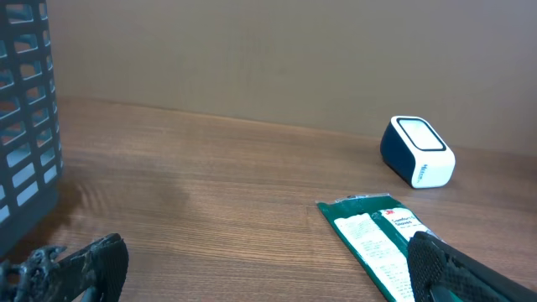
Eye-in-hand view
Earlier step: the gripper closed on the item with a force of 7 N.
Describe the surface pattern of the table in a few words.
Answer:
Brown wood grain
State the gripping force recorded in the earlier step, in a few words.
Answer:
7 N
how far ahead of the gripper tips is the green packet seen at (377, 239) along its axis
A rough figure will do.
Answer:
7 inches.
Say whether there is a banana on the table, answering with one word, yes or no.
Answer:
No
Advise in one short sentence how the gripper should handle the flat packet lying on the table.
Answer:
Grip it gently by an edge so it doesn't crumple or tear.
